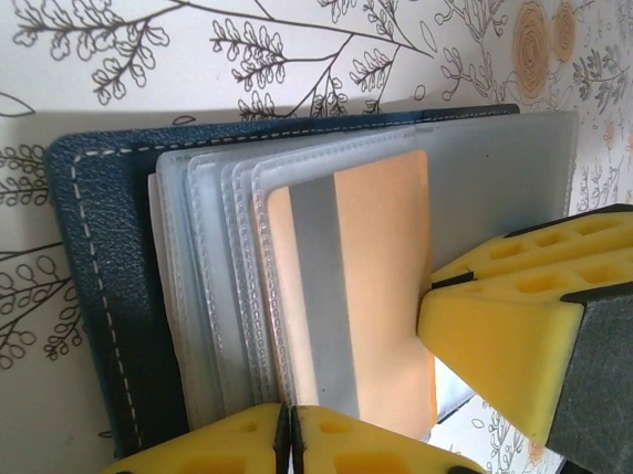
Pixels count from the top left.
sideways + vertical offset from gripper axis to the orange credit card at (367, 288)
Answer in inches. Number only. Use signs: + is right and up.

[0.7, 0.9]

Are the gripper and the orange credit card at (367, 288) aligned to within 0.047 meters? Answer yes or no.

yes

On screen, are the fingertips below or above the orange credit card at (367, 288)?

below

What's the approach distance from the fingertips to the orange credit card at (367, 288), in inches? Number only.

0.8

